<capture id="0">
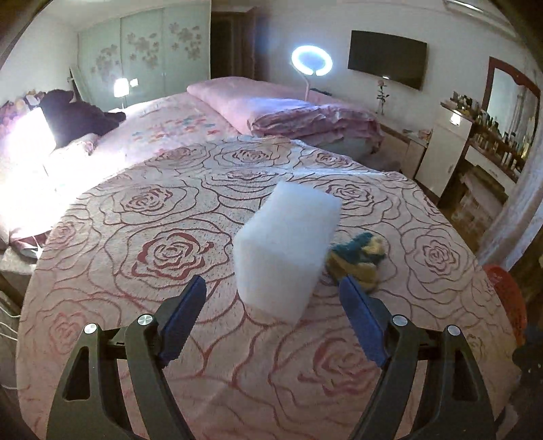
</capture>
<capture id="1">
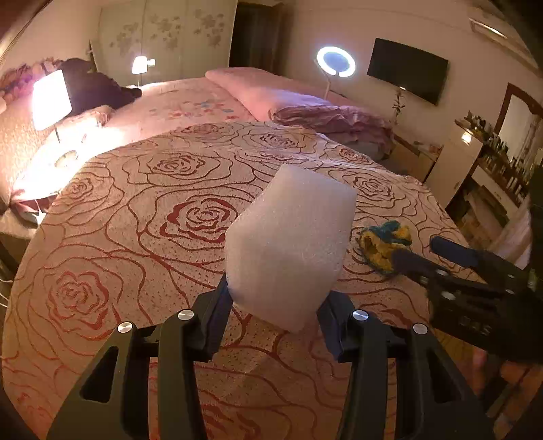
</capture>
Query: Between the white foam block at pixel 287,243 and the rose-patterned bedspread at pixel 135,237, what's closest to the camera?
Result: the white foam block
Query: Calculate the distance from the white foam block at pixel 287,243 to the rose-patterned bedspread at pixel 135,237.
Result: about 5.5 inches
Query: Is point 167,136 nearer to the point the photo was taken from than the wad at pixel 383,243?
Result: no
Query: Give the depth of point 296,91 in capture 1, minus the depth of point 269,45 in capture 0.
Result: -71.0 inches
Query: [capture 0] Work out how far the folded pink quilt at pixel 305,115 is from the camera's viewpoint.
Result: about 29.8 inches
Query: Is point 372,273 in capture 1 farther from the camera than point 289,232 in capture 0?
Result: yes
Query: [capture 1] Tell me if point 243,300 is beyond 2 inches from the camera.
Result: yes
